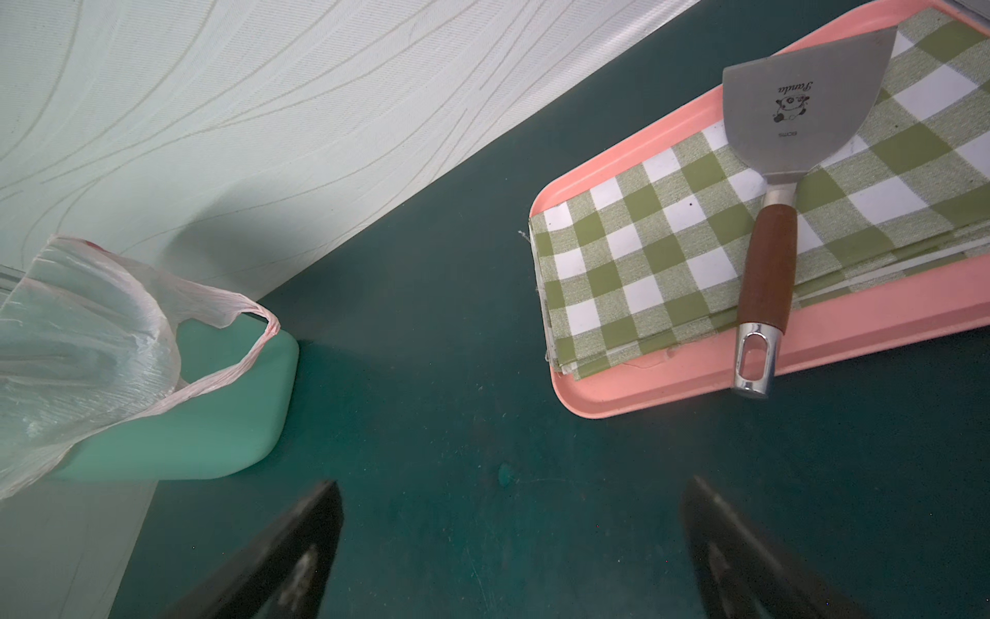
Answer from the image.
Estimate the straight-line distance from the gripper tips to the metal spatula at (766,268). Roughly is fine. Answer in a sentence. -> The metal spatula at (766,268) is 195 mm away.
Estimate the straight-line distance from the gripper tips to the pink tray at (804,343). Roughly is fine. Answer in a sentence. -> The pink tray at (804,343) is 194 mm away.
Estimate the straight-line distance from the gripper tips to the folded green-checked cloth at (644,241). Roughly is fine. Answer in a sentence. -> The folded green-checked cloth at (644,241) is 232 mm away.
